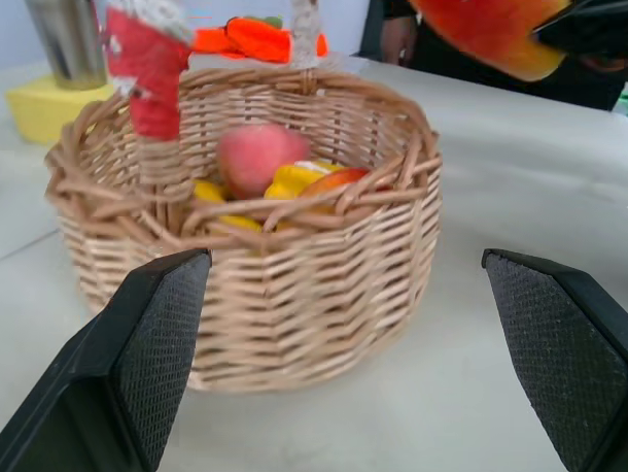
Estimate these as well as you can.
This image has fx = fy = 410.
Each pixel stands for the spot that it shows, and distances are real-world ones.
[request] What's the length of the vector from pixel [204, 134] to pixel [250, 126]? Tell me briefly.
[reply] The Euclidean distance from pixel [204, 134] to pixel [250, 126] measures 45 mm.
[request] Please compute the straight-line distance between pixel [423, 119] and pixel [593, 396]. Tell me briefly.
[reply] The distance from pixel [423, 119] to pixel [593, 396] is 170 mm.
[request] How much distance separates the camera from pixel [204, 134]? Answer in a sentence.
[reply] The distance from the camera to pixel [204, 134] comes out to 315 mm.
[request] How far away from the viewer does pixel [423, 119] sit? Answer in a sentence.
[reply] From where the picture was taken, pixel [423, 119] is about 211 mm away.
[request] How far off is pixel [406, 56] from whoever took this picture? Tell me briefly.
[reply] The depth of pixel [406, 56] is 857 mm.
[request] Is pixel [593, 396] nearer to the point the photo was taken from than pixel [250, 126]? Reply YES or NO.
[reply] YES
